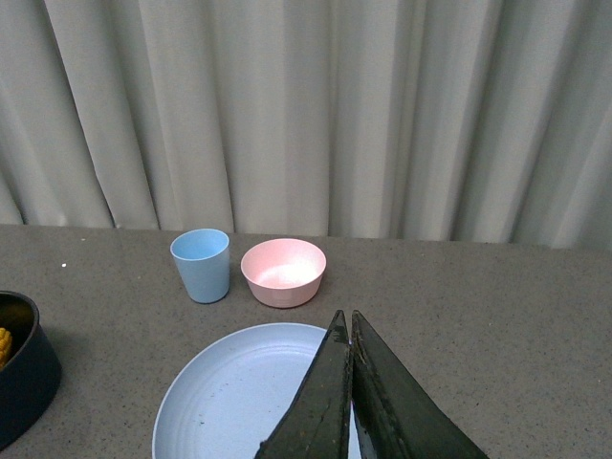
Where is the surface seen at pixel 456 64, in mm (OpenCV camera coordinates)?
(216, -244, 545)

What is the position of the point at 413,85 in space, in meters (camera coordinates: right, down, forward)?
(0.166, -0.230, 0.587)

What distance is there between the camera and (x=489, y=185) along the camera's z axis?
2.105 feet

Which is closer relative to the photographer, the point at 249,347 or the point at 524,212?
the point at 249,347

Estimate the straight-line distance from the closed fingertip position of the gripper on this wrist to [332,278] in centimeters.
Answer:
49.1

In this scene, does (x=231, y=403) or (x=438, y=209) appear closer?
(x=231, y=403)

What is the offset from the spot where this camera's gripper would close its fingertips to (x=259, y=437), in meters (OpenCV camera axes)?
(-0.052, 0.170, 0.258)

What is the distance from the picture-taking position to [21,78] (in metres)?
0.568

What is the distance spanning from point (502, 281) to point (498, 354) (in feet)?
0.511

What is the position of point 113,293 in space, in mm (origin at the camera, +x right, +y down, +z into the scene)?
(-289, 88, 566)

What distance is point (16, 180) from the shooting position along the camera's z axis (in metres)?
0.702

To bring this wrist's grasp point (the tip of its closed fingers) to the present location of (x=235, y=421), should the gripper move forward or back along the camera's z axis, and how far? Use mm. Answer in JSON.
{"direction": "forward", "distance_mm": 273}

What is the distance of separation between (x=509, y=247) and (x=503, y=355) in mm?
269

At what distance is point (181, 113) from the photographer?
1.907 ft

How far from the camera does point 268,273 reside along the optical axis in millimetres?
593

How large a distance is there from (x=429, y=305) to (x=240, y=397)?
0.285 metres

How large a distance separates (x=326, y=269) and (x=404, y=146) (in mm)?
241

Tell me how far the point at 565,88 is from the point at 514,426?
1.581 ft

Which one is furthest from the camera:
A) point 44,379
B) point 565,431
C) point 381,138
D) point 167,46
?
point 381,138

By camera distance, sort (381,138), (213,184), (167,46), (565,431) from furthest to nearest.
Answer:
(213,184) → (381,138) → (167,46) → (565,431)

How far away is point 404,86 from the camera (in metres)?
0.578

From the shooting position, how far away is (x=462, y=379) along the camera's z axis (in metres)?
0.423

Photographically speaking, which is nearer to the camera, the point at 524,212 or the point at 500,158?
the point at 500,158

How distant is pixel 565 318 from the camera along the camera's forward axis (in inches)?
19.82

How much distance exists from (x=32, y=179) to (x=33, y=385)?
1.516ft

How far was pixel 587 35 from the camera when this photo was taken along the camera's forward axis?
0.522m

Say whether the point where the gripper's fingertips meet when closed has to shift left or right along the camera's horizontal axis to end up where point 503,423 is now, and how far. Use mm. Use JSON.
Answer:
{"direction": "right", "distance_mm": 189}
